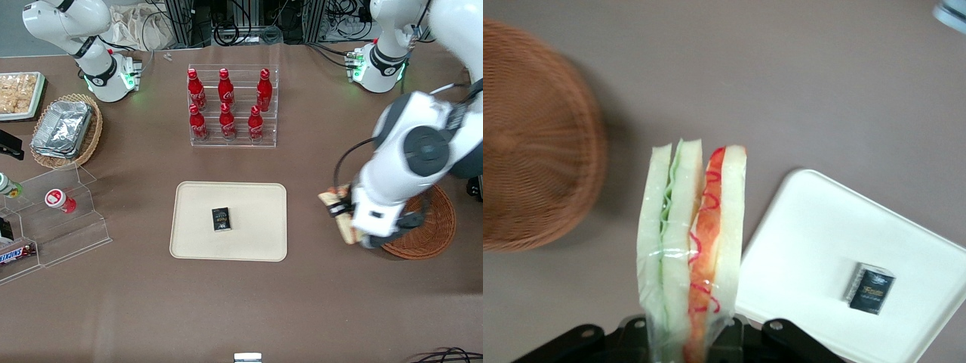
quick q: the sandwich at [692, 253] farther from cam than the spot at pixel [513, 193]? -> No
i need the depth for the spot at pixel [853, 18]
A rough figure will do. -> From the viewpoint of this photo, the spot at pixel [853, 18] is 0.40 m away.
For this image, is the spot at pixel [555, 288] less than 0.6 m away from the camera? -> Yes
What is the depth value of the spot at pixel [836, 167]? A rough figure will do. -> Along the camera's viewing axis, the spot at pixel [836, 167] is 0.44 m out.
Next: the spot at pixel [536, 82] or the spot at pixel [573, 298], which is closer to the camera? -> Of the spot at pixel [573, 298] and the spot at pixel [536, 82], the one nearer the lens is the spot at pixel [536, 82].
